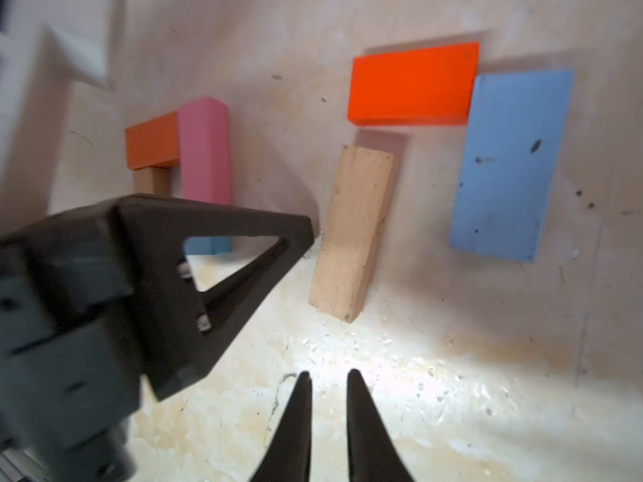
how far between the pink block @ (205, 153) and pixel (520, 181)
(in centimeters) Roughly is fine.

16 centimeters.

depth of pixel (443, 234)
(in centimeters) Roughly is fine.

12 centimeters.

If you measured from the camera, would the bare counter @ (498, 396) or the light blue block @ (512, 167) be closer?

The light blue block.

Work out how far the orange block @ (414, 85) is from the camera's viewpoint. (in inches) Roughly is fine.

4 inches.

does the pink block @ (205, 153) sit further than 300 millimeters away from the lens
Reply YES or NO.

NO.

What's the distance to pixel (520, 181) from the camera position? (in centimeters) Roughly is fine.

9 centimeters.

